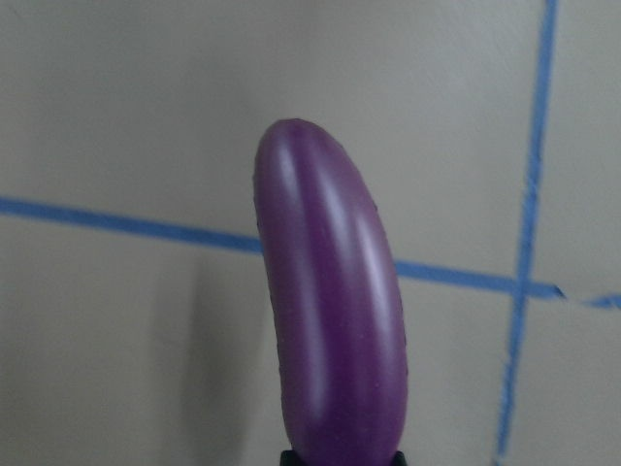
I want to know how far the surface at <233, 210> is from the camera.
Approximately 27.5 cm.
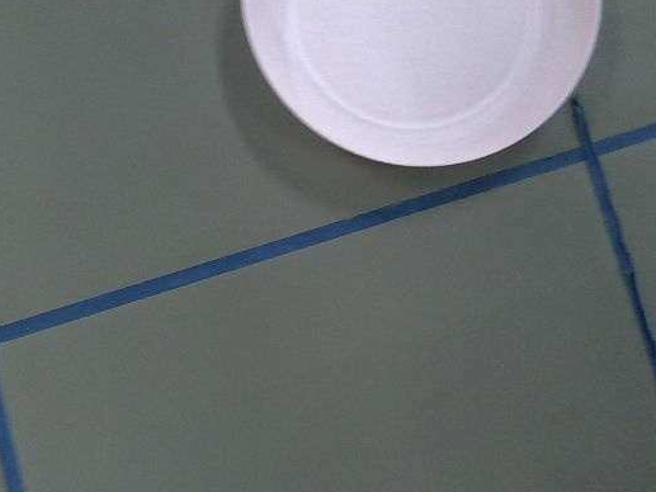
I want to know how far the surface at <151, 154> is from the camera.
Approximately 37.1 cm.
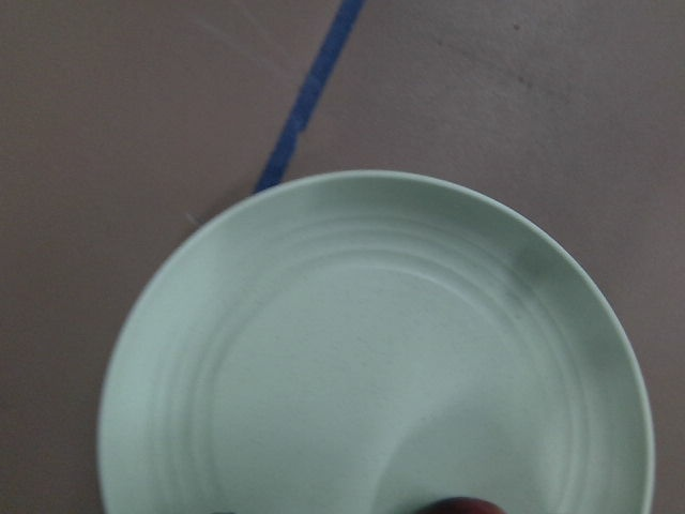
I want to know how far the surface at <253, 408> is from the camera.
Approximately 22.7 cm.
